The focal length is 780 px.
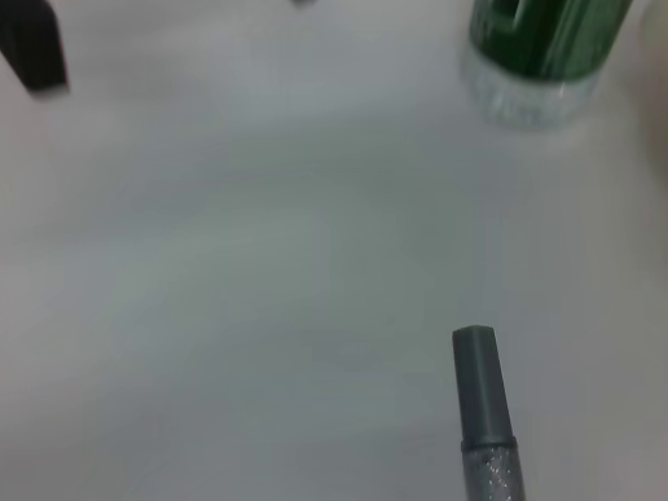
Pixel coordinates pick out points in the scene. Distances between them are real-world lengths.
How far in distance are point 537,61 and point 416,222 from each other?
0.255 ft

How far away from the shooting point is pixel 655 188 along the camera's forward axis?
0.335 metres

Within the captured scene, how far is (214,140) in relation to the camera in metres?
0.341

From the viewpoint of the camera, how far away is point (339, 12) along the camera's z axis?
1.255ft

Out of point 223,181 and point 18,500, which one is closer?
point 18,500

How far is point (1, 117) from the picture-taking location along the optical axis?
13.50 inches

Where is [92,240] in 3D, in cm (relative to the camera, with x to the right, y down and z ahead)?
(-9.6, -0.4, 31.3)

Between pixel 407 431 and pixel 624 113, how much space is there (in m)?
0.180

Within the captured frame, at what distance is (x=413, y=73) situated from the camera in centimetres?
36.4

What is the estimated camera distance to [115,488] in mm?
263

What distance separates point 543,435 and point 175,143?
0.627 feet

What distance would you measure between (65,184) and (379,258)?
0.134 m

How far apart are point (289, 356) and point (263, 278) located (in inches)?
1.36

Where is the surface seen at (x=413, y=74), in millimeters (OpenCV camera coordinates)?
(36, -81, 364)

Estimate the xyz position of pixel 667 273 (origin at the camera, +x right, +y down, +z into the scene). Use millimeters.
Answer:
(131, 9, 314)

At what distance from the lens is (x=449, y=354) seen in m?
0.293

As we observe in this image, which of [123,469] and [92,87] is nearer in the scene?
[123,469]

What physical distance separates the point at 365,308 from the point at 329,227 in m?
0.040

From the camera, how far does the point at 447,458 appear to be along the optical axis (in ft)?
0.894

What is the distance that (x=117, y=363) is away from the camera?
0.286 meters

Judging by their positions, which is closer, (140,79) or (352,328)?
(352,328)
